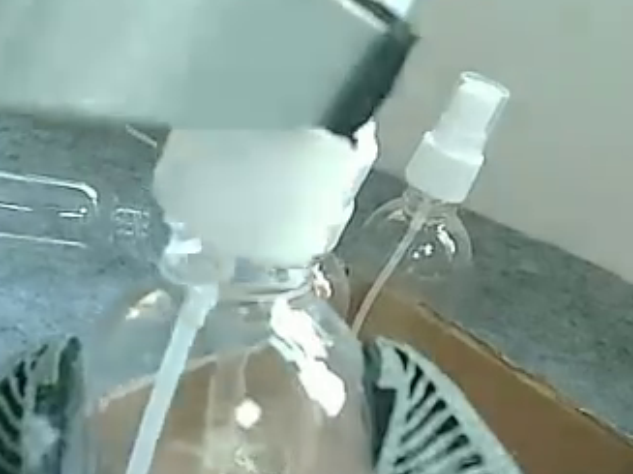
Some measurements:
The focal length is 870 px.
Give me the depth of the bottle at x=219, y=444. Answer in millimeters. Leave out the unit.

105

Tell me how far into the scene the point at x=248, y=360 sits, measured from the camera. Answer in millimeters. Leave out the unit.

103

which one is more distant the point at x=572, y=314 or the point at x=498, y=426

point at x=572, y=314

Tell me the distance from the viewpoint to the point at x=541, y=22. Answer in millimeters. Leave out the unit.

468

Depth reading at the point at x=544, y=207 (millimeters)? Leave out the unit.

506

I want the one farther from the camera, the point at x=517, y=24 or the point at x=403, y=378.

point at x=517, y=24

